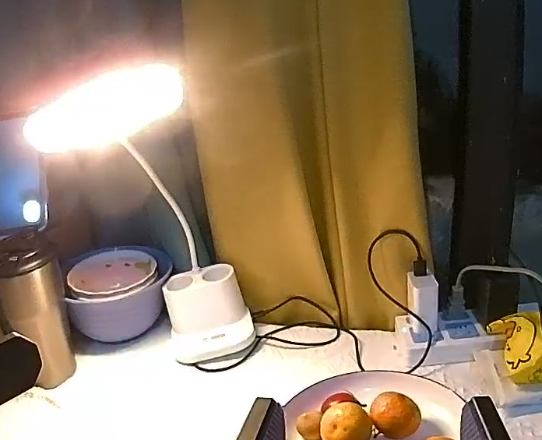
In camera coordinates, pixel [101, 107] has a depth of 15.6in.
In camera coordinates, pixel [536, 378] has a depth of 15.0in.
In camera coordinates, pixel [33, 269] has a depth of 17.8in.
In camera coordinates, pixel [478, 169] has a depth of 20.3in.
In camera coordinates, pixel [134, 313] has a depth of 22.0in.
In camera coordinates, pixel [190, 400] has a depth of 18.5in.
